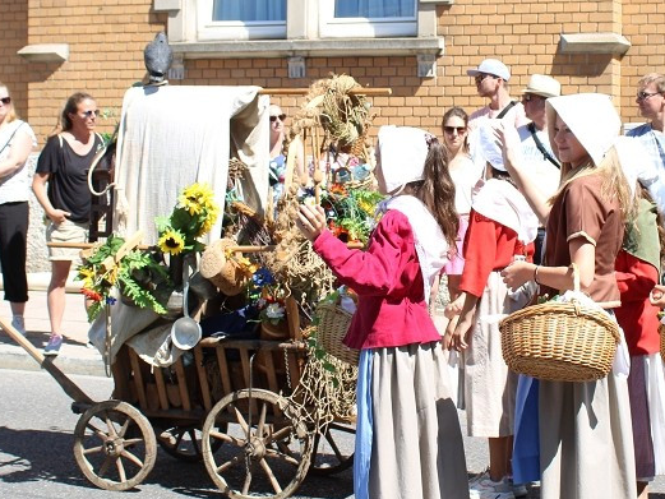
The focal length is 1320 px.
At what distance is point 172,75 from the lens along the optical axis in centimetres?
1326

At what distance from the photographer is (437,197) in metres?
5.44

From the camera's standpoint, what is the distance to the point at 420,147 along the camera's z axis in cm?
549

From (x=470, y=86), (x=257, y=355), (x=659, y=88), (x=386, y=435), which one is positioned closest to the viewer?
(x=386, y=435)

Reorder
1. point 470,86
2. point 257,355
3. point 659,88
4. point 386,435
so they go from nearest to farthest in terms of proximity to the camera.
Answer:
point 386,435 → point 257,355 → point 659,88 → point 470,86

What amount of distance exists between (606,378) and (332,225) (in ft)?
6.15

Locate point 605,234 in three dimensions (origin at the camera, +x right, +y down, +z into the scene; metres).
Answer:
(1.09, -0.06, 5.23)

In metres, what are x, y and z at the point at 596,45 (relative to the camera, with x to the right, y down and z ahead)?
(2.30, -1.78, 11.31)

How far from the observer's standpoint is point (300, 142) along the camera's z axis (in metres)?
6.56

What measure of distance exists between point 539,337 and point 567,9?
23.6ft

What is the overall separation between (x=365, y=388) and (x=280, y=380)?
1473 millimetres

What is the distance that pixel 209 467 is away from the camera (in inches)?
265

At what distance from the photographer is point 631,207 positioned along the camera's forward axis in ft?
18.1

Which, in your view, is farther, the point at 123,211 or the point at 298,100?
the point at 298,100

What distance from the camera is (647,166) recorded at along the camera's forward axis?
236 inches

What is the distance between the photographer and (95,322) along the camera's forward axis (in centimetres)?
723

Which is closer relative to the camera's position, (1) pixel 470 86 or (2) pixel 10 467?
(2) pixel 10 467

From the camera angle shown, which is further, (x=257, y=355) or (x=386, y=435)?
(x=257, y=355)

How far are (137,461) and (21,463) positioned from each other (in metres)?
0.96

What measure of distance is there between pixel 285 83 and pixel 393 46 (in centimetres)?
122

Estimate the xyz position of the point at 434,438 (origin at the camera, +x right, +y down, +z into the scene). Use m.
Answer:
(0.41, 0.75, 5.28)

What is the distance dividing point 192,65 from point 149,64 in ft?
18.8

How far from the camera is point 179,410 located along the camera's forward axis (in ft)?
23.2
